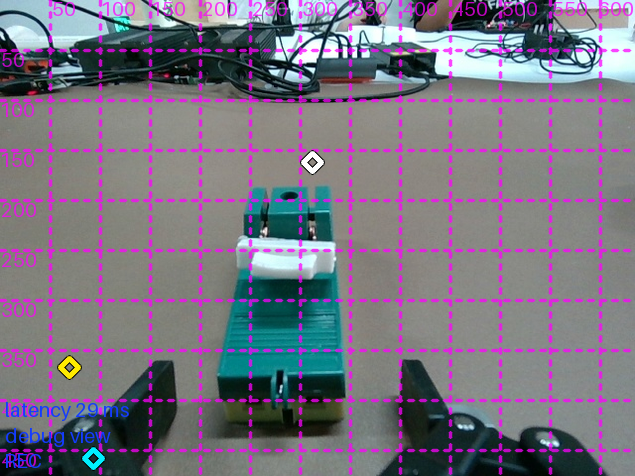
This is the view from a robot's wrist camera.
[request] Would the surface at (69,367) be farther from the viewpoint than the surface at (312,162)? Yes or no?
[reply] no
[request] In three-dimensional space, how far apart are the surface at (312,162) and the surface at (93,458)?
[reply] 283 mm
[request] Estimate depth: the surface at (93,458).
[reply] 88 mm
